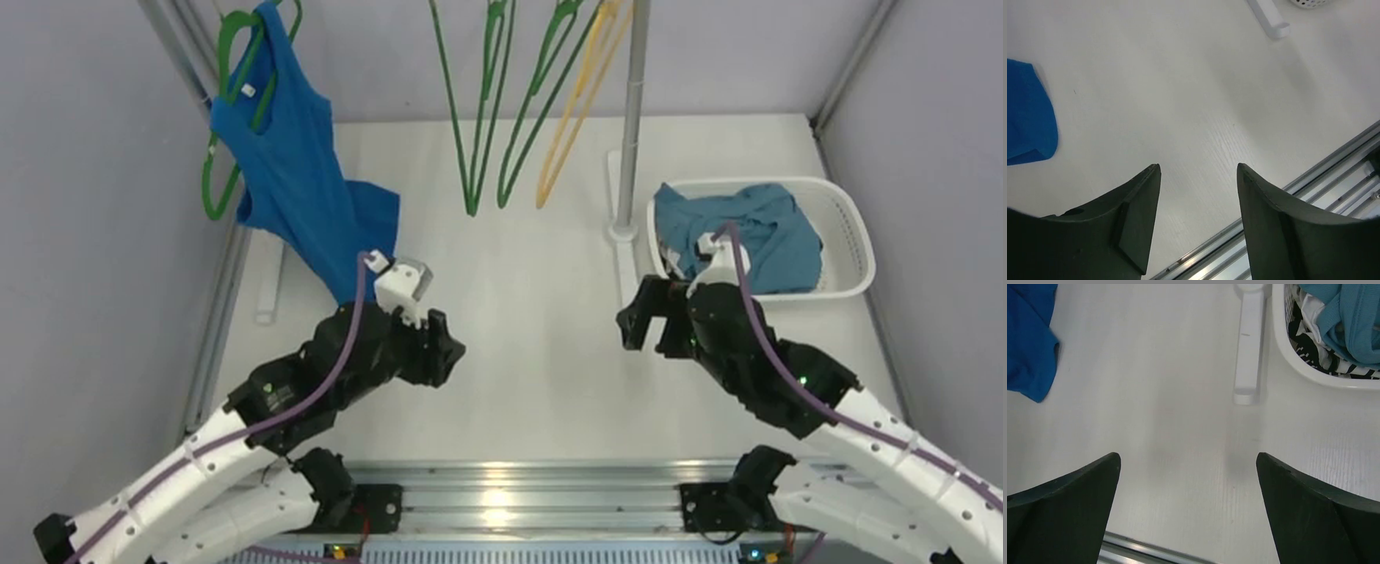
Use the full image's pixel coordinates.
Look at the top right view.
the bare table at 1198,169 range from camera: 33.9 cm
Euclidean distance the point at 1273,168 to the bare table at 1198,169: 12.3 cm
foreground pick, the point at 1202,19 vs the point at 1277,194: the point at 1277,194
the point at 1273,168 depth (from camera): 36.6 cm
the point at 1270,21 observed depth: 38.5 cm
